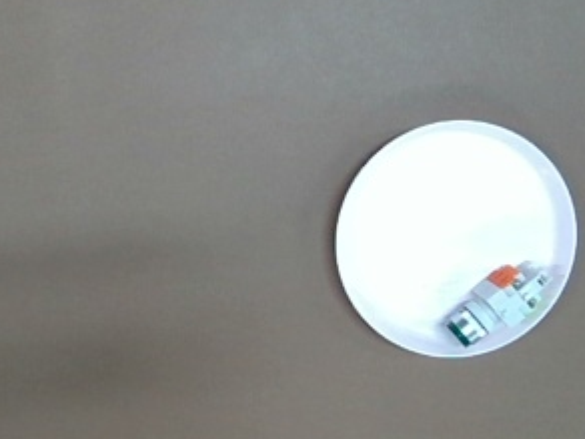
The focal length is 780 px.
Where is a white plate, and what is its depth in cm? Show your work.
Location: (457, 199)
Opposite edges: (337, 238), (575, 238)
Apparent span = 575 - 337 = 238 px
True span: about 18.5 cm
Depth = focal length * true span / apparent span = 780 * 18.5 / 238 = 60.6 cm
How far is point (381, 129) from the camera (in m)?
0.602
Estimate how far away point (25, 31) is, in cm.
59.8
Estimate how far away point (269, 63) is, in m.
0.597
